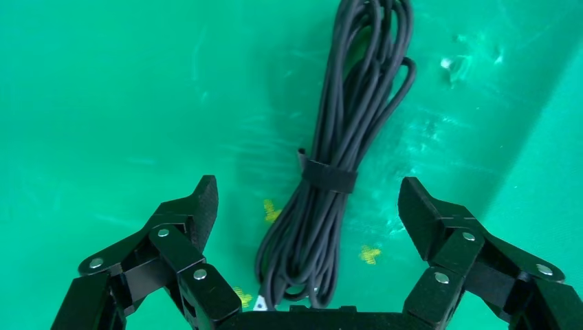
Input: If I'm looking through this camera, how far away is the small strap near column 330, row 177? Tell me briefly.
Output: Close to 14.8 centimetres.
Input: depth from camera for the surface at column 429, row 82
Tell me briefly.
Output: About 16.0 centimetres from the camera.
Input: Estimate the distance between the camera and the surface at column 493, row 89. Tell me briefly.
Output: 15.9 centimetres or so.
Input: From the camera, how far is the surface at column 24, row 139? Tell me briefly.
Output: Looks like 17.6 centimetres.
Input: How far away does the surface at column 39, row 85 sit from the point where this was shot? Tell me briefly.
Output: Looks like 17.0 centimetres.
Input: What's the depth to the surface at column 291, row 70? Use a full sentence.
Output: The camera is 16.2 centimetres from the surface at column 291, row 70.
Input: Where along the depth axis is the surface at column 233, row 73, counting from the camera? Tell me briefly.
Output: Maybe 16.4 centimetres.
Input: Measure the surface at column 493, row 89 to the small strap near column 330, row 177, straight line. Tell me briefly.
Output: 10.1 centimetres
